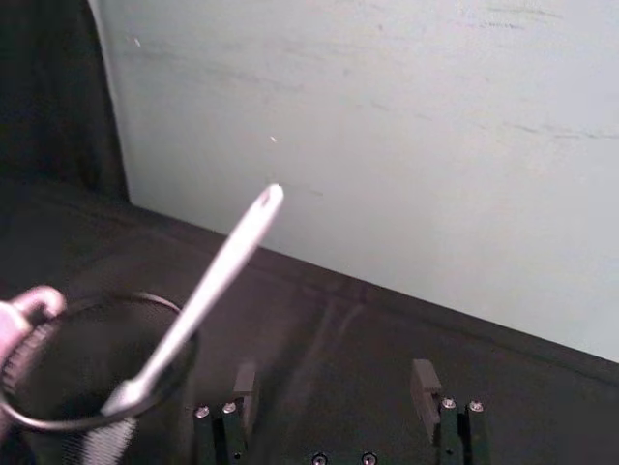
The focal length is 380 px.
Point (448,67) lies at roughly 56.8 centimetres from the camera.
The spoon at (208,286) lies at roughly 17.2 centimetres from the camera.
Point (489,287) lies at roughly 69.2 centimetres from the camera.
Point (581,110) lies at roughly 52.4 centimetres from the camera.
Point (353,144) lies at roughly 68.1 centimetres from the camera.
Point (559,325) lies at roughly 67.2 centimetres from the camera.
